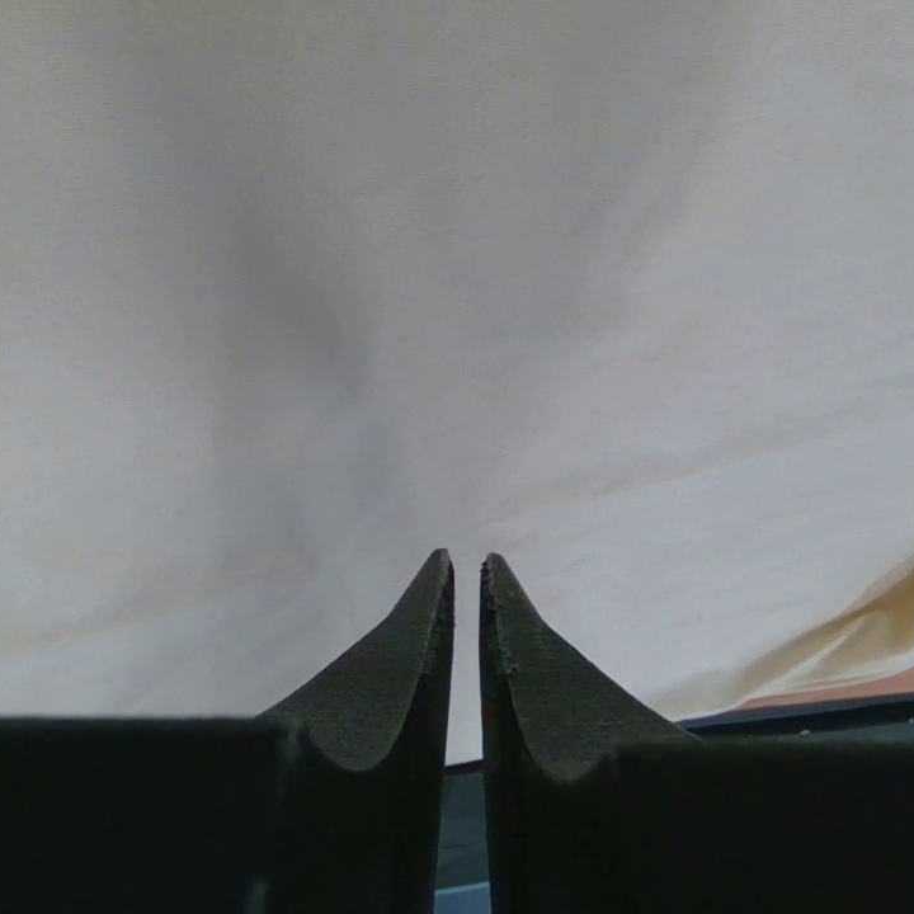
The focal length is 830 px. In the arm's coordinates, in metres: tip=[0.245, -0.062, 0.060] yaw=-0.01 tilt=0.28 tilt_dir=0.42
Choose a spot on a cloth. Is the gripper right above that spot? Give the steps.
Cloth: pixel (189, 306)
Going straight down, the gripper lands at: (408, 387)
Offset right in the picture: about -0.042 m
Offset up in the picture: about 0.028 m
Picture right, in the arm's axes = (cos(yaw), sin(yaw)) = (cos(-0.01), sin(-0.01)) = (1.000, -0.010)
Picture up, in the arm's axes = (-sin(yaw), cos(yaw)) = (0.010, 1.000)
Move = offset right * picture right + offset up * picture up = -0.042 * (1.000, -0.010) + 0.028 * (0.010, 1.000) = (-0.042, 0.028) m
Goal = tip + move = (0.245, -0.062) + (-0.042, 0.028) = (0.203, -0.034) m
Length of the move = sqrt((-0.042)^2 + 0.028^2) = 0.050 m
Lined up (within 0.02 m)? 0.050 >= 0.02, so no
